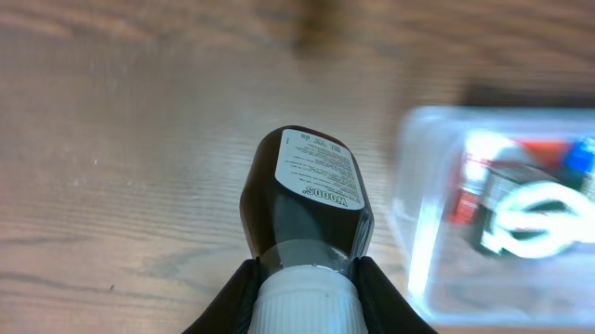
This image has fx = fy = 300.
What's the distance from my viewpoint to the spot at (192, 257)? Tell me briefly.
Somewhere near 30.0 cm.
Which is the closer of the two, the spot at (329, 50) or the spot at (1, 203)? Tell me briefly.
Should be the spot at (329, 50).
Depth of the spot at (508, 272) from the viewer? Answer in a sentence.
It's 31.0 cm away.
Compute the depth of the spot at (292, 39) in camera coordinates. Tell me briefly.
Looks like 22.5 cm.
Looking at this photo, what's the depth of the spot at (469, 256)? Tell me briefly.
Roughly 30.2 cm from the viewpoint.
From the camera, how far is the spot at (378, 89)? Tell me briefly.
Close to 23.9 cm.
